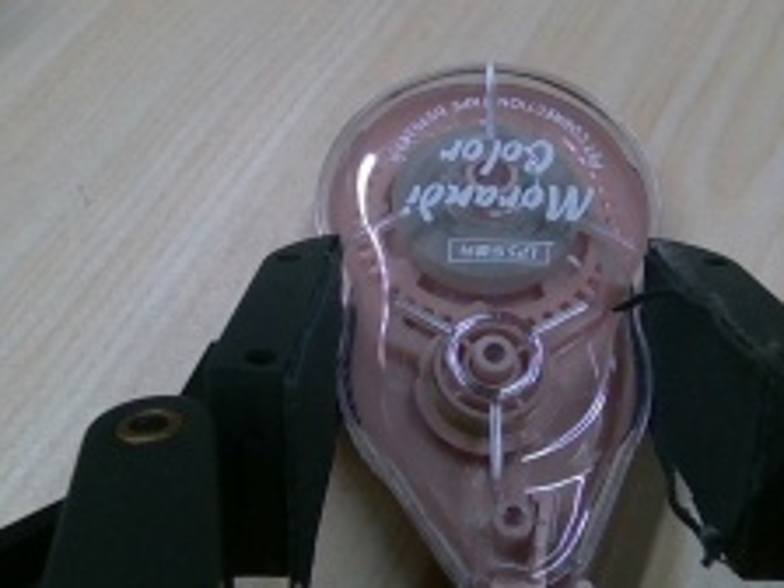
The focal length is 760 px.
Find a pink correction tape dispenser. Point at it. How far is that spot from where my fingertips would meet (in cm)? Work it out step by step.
Where the fingertips would meet: at (495, 313), depth ≈ 11.4 cm
Pink correction tape dispenser: at (484, 197), depth ≈ 9.6 cm
Ahead = object depth − fingertip depth = 9.6 − 11.4 = -1.8 cm
Right of the fingertips ≈ -0.3 cm
Down from the fingertips ≈ -1.6 cm
Straight-line distance = √(ahead² + right² + down²) = √((-1.8)² + (-0.3)² + (-1.6)²) = 2.4 cm
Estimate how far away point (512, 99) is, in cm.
10.7
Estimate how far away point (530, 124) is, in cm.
10.3
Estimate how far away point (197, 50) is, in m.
0.151
